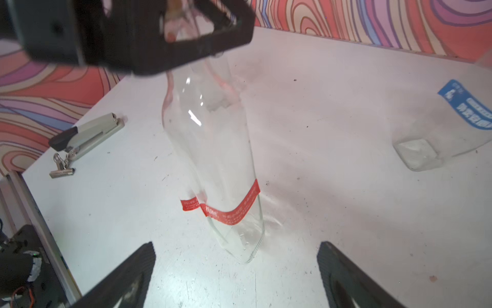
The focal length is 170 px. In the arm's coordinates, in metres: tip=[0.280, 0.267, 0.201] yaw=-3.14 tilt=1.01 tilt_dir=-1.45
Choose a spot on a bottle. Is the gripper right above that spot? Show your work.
Bottle: at (434, 141)
Where the gripper would land: (262, 260)
Offset right in the picture ≈ 0.289 m
Offset up in the picture ≈ 0.159 m
Picture right, in the arm's axes = (cos(yaw), sin(yaw)) = (cos(-3.14), sin(-3.14)) = (-1.000, -0.002)
Picture up, in the arm's axes = (-sin(yaw), cos(yaw)) = (0.002, -1.000)
Move = offset right × picture right + offset up × picture up = 0.289 × (-1.000, -0.002) + 0.159 × (0.002, -1.000) = (-0.289, -0.160) m
New position = tip + move = (0.280, 0.267) + (-0.289, -0.160) = (-0.009, 0.107) m
Distance to move = √((-0.289)² + (-0.160)²) = 0.330 m
Lined up (within 0.02 m)? 0.330 ≥ 0.02, so no
